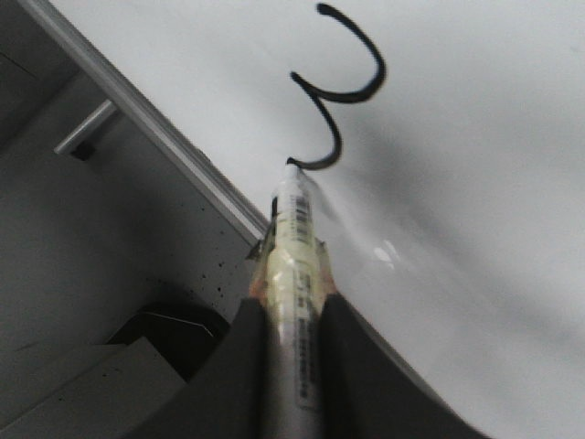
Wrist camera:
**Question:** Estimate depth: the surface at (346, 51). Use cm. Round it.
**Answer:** ~14 cm

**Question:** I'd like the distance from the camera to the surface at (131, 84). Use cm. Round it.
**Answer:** ~23 cm

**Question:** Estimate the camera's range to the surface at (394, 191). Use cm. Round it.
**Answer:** ~16 cm

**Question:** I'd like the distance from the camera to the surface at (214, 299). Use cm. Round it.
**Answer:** ~107 cm

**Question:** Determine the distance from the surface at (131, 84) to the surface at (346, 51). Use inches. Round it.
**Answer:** ~5 in

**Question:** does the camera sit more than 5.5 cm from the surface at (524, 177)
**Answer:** Yes

